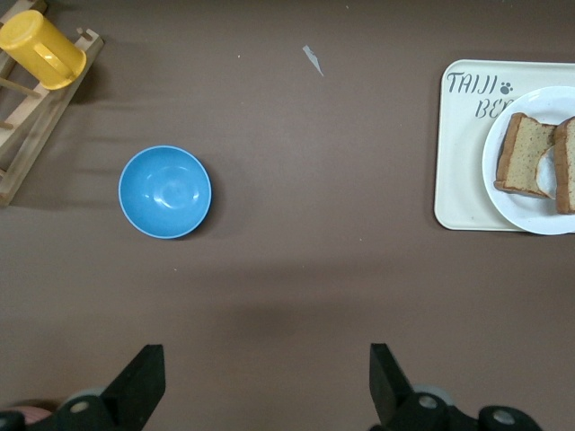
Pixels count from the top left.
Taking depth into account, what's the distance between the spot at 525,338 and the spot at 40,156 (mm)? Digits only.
835

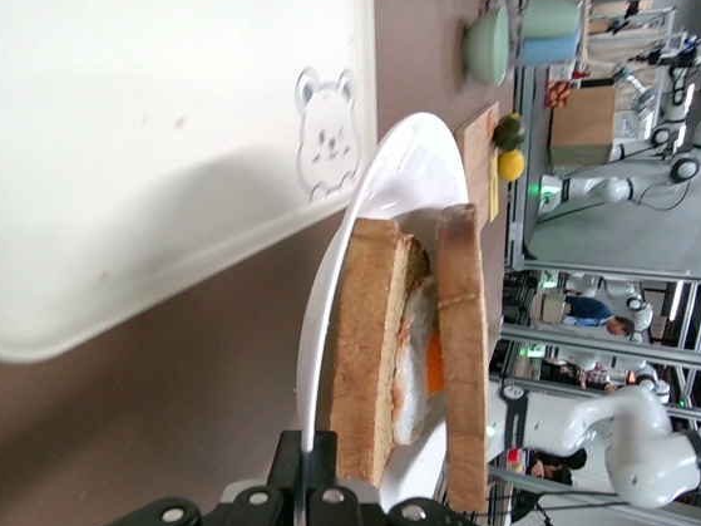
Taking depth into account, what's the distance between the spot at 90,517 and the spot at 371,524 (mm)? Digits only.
179

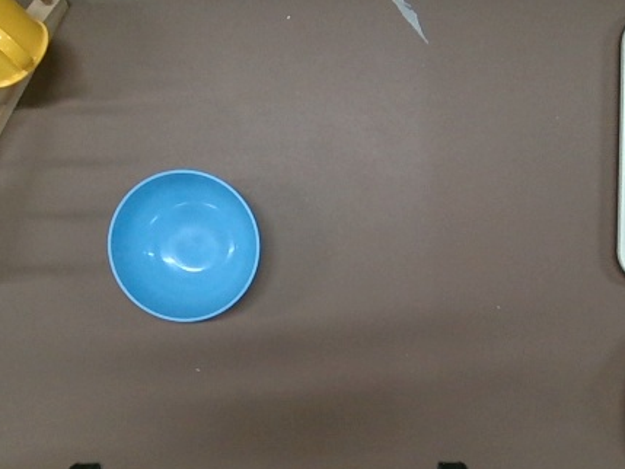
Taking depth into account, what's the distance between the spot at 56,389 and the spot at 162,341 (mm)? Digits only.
117

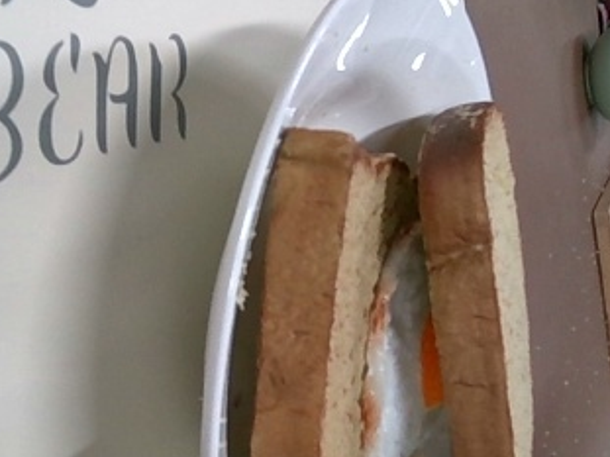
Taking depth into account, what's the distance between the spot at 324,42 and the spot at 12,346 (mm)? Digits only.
95

